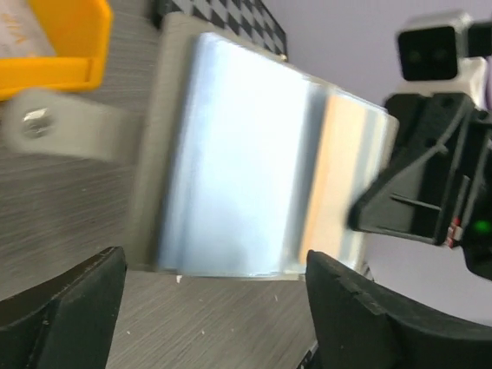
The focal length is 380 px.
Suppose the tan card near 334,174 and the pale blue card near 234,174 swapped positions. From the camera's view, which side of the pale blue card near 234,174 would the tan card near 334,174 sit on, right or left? Left.
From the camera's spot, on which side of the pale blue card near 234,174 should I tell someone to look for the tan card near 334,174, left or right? Right.
